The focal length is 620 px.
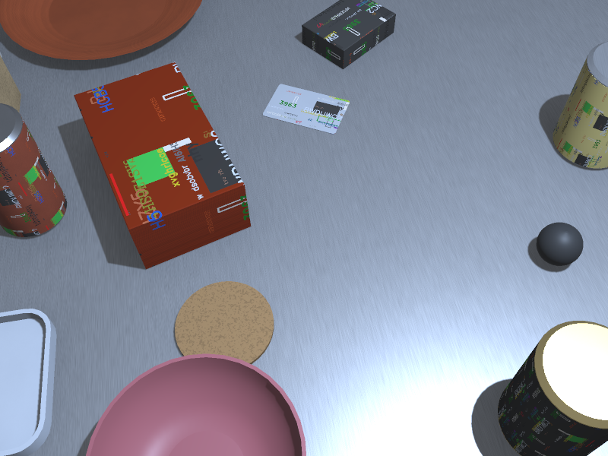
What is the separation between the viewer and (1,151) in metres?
0.508

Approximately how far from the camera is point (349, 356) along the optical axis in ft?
1.726

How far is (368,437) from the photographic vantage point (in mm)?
488

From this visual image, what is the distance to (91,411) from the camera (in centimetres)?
50.3

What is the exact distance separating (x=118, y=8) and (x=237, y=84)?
0.703 feet

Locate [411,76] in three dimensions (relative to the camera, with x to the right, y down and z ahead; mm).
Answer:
(126, -177, 721)

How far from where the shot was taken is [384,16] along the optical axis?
73.9 centimetres

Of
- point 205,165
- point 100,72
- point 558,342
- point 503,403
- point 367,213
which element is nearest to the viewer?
point 558,342

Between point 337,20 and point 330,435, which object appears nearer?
point 330,435

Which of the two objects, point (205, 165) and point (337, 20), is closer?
point (205, 165)

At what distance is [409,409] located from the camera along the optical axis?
1.640 feet

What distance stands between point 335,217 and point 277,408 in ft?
0.683

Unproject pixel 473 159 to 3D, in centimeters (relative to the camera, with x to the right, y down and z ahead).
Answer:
(17.7, -7.2, 64.8)

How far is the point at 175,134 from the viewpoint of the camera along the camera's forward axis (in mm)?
584

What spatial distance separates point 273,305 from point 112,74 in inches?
14.46

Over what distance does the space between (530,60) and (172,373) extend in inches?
21.47

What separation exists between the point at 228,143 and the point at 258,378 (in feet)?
0.939

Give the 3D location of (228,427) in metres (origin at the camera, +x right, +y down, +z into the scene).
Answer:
(-0.060, 0.158, 0.490)

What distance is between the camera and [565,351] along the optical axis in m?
0.409

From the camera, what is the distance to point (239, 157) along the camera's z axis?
2.148ft

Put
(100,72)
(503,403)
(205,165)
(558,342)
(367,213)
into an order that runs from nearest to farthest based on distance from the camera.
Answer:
(558,342), (503,403), (205,165), (367,213), (100,72)

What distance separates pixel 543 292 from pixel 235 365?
0.933 ft
